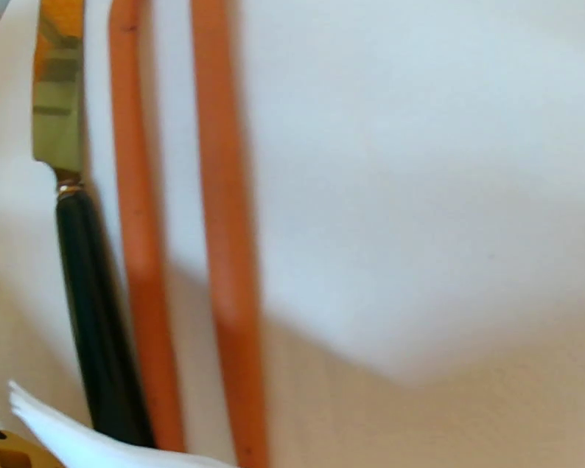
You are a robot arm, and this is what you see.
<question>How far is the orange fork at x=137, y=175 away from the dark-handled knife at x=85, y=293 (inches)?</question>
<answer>1.1 in.</answer>
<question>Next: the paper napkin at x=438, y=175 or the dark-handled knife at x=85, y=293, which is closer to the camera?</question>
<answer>The paper napkin.</answer>
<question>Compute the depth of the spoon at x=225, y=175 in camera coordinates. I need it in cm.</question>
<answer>9.4 cm.</answer>
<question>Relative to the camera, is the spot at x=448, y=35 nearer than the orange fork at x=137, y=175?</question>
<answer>Yes.</answer>
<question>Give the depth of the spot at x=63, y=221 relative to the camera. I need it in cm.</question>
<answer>10.8 cm.</answer>
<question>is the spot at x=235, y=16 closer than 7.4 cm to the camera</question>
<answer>No.</answer>
